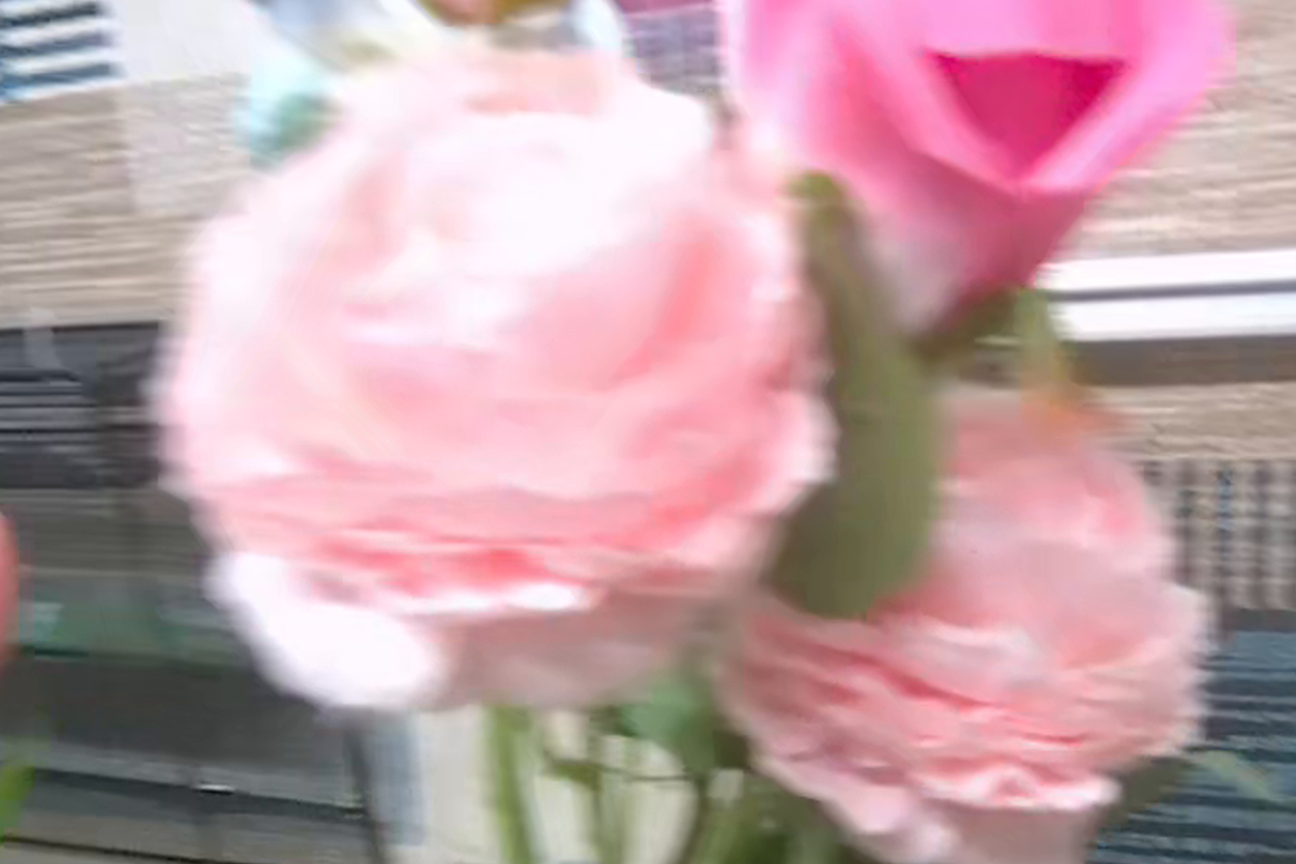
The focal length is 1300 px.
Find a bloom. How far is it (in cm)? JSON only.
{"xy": [959, 711], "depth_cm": 18.0}
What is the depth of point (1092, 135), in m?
0.141
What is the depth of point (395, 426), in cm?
12.9
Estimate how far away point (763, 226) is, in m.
0.144
